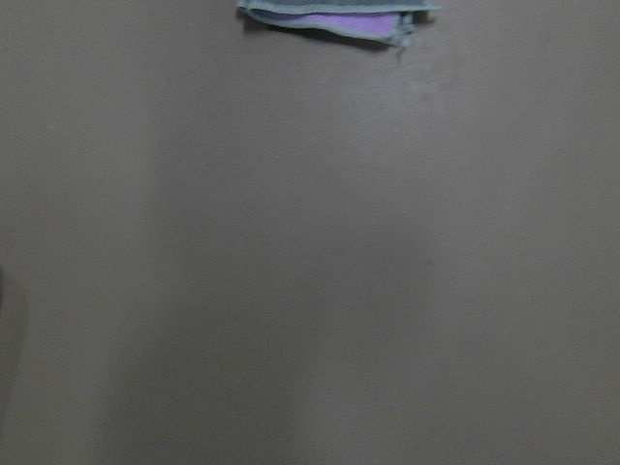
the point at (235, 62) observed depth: 313 millimetres
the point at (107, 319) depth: 292 millimetres
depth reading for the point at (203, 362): 288 millimetres
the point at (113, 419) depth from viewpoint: 284 millimetres
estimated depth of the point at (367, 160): 302 millimetres
